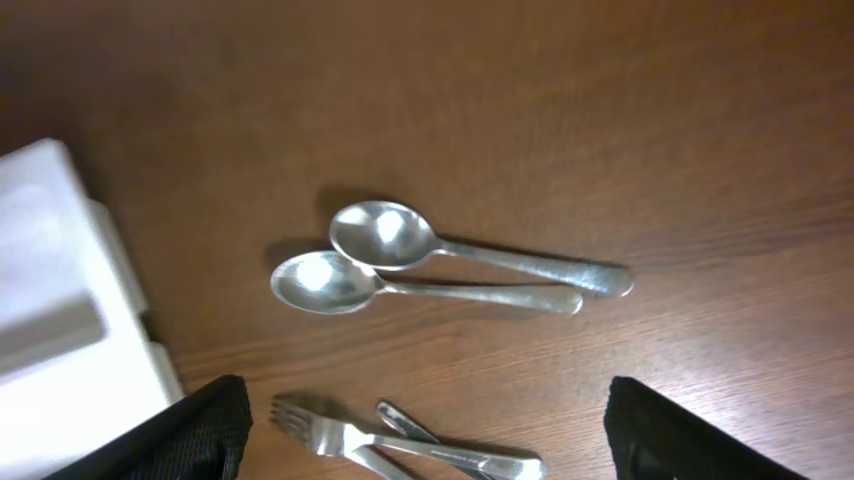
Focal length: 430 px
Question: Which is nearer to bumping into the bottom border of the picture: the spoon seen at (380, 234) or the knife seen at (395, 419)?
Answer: the knife

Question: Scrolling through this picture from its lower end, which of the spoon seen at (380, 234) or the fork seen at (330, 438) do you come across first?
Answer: the fork

